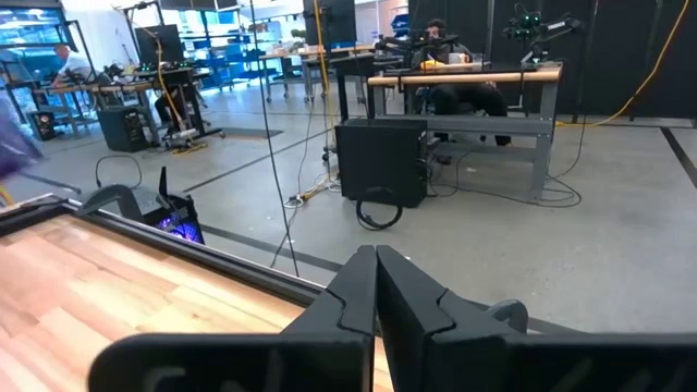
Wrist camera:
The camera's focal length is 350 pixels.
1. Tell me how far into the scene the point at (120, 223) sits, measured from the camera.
60.2 centimeters
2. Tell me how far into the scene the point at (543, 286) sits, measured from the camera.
164.5 centimeters
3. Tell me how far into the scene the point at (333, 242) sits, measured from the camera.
216.8 centimeters
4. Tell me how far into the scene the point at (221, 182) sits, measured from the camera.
333.5 centimeters
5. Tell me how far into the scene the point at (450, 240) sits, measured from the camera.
209.9 centimeters
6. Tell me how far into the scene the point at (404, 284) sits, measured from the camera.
8.0 centimeters
